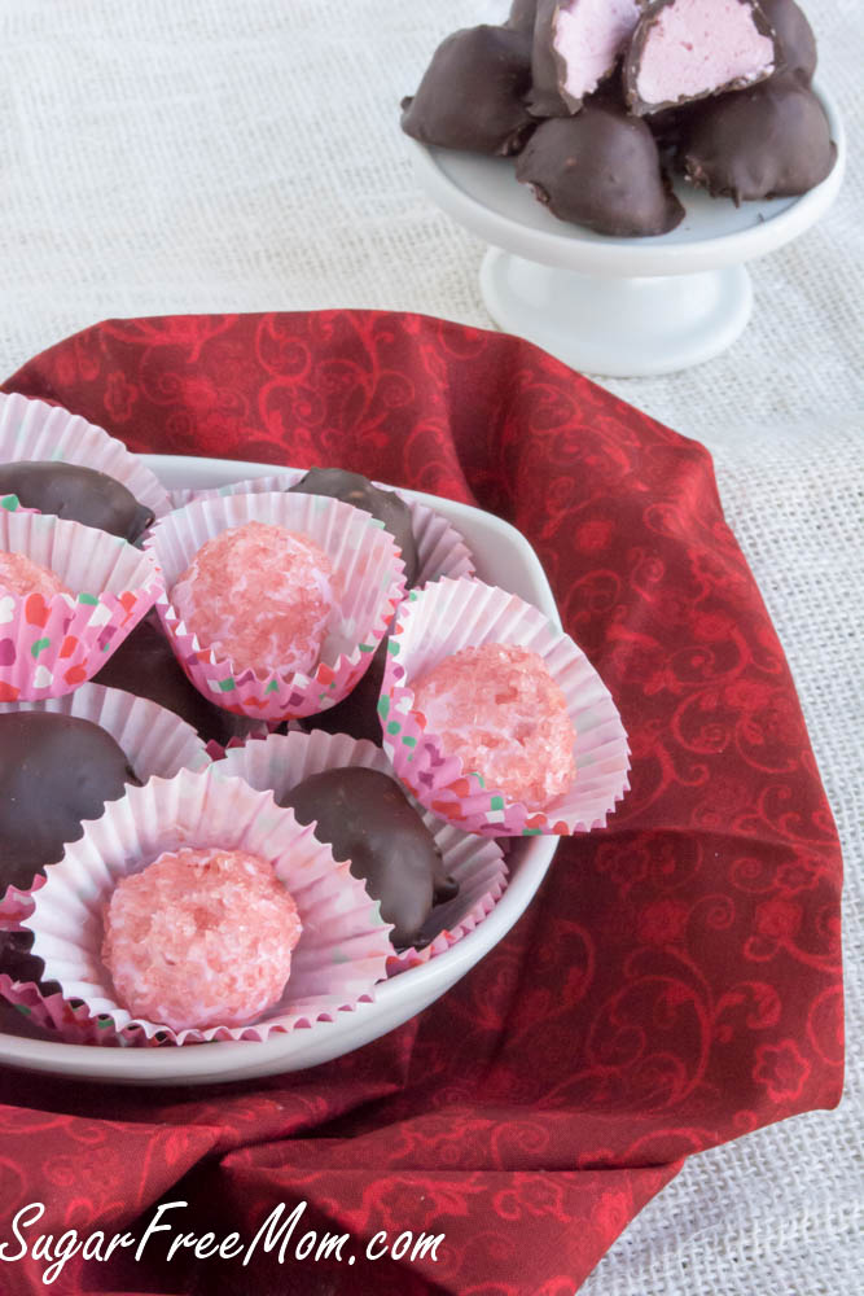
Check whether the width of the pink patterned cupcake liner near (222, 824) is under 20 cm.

Yes

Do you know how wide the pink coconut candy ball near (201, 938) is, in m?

0.033 m

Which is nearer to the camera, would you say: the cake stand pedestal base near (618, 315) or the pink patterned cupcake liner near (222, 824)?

The pink patterned cupcake liner

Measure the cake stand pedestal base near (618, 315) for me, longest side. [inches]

3.2 in

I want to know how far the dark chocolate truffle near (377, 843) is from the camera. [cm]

40.2 cm

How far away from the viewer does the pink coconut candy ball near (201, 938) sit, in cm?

38.1 cm

